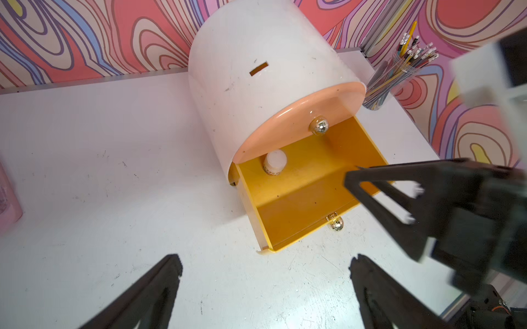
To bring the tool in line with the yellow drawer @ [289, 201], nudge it right.
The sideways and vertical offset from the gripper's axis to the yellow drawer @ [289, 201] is 0.04 m right and 0.10 m down.
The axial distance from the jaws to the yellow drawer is 0.17 m.
